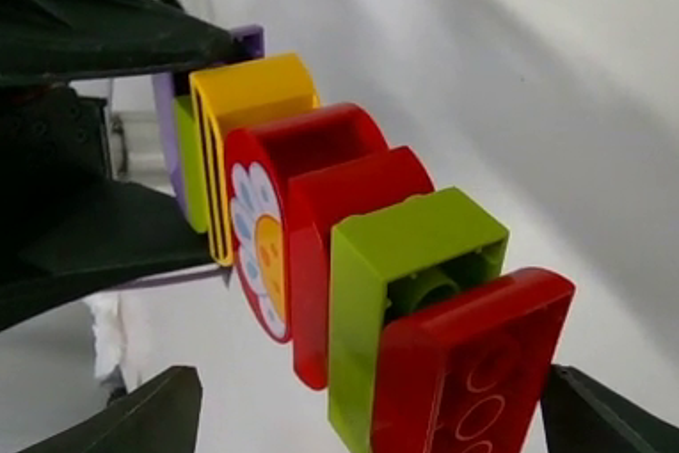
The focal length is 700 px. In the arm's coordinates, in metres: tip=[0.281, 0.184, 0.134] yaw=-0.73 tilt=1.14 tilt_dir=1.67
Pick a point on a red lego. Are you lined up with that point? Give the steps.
Red lego: pixel (463, 363)
Going straight down, the gripper lands at: (369, 383)
Gap right in the picture ≈ 0.030 m
Gap up in the picture ≈ 0.012 m
Picture right, in the arm's axes = (cos(yaw), sin(yaw)) = (cos(-0.73), sin(-0.73)) = (0.745, -0.667)
Picture up, in the arm's axes = (-sin(yaw), cos(yaw)) = (0.667, 0.745)
Move = gap right × picture right + gap up × picture up = 0.030 × (0.745, -0.667) + 0.012 × (0.667, 0.745) = (0.030, -0.011) m
Goal = tip + move = (0.281, 0.184) + (0.030, -0.011) = (0.311, 0.173) m
Distance to move = √(0.030² + (-0.011)²) = 0.032 m
Lined up (within 0.02 m)? 0.032 ≥ 0.02, so no
